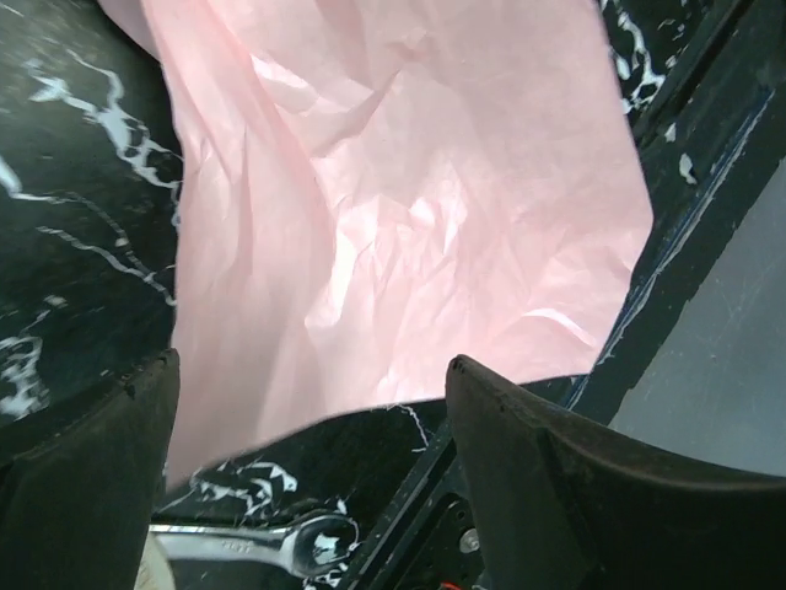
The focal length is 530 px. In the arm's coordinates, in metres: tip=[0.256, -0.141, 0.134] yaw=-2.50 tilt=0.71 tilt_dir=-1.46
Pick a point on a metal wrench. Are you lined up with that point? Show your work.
Metal wrench: at (286, 541)
Spot straight below the gripper: (263, 320)
Offset right in the picture ≈ 0.034 m
Offset up in the picture ≈ -0.162 m
Picture right, in the arm's axes = (cos(yaw), sin(yaw)) = (cos(-2.50), sin(-2.50)) = (-0.801, -0.598)
Picture up, in the arm's axes = (-sin(yaw), cos(yaw)) = (0.598, -0.801)
Move = offset right × picture right + offset up × picture up = 0.034 × (-0.801, -0.598) + (-0.162) × (0.598, -0.801) = (-0.124, 0.109) m
Goal = tip + move = (0.256, -0.141) + (-0.124, 0.109) = (0.132, -0.032) m
Length of the move = √((-0.124)² + 0.109²) = 0.165 m
Lined up (within 0.02 m)? 0.165 ≥ 0.02, so no
